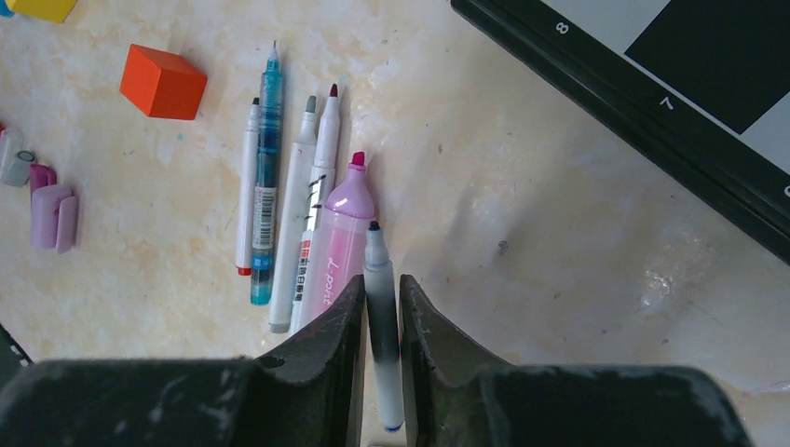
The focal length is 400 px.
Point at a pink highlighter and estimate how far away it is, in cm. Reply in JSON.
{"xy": [349, 209], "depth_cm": 16.3}
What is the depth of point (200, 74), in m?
0.199
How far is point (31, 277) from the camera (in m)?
0.317
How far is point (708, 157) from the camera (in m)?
0.104
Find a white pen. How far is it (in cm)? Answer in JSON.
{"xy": [253, 121], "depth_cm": 18.6}
